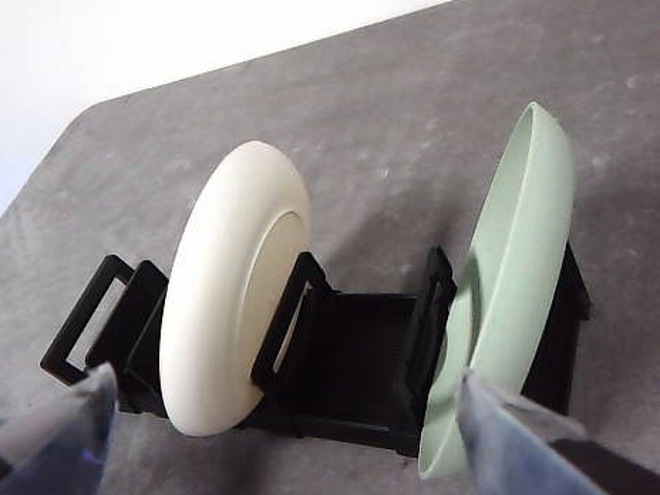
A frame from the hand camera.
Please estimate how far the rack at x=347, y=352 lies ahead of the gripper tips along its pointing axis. ~0.308 m
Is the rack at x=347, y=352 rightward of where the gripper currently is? yes
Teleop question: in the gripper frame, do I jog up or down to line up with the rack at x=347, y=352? down
